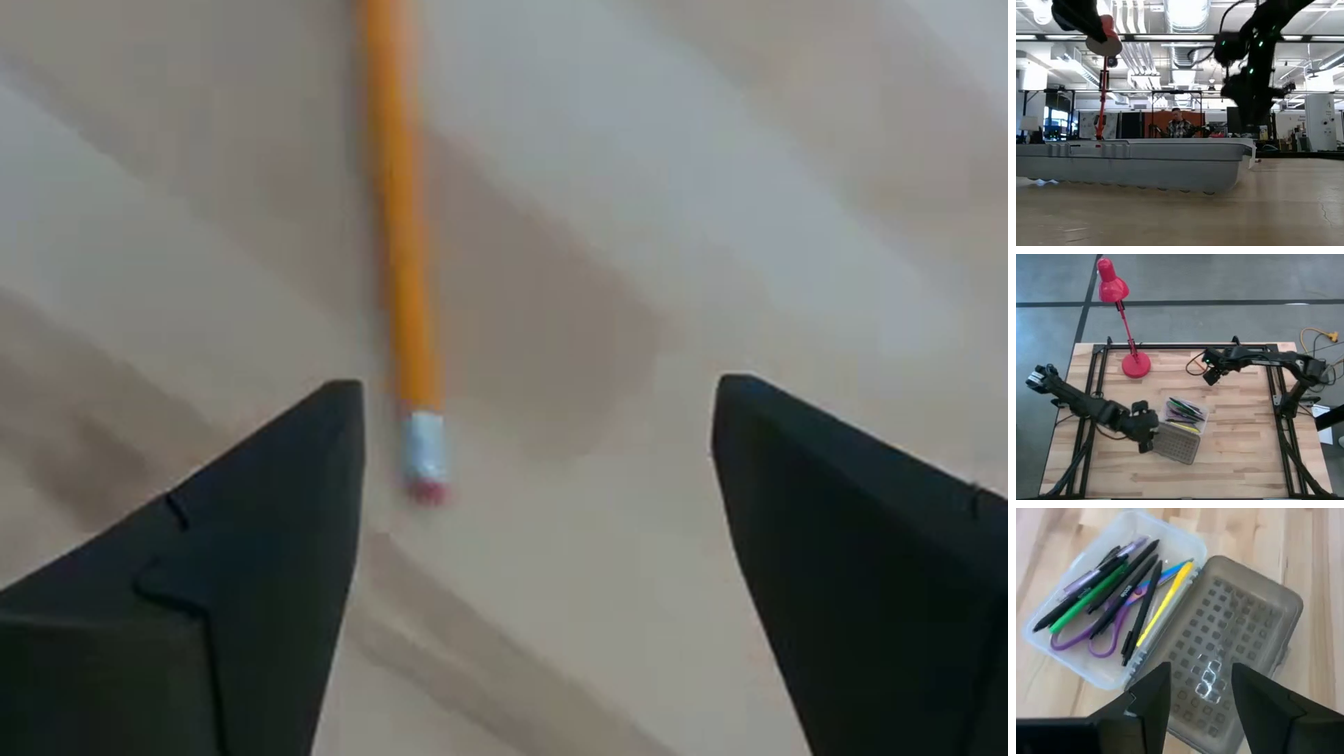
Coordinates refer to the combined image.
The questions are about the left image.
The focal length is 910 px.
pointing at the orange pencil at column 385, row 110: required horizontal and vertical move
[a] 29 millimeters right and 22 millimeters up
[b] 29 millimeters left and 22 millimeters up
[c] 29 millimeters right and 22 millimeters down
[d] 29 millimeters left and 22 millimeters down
b
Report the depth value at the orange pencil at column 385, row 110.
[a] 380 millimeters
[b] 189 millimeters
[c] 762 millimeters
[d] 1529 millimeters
b
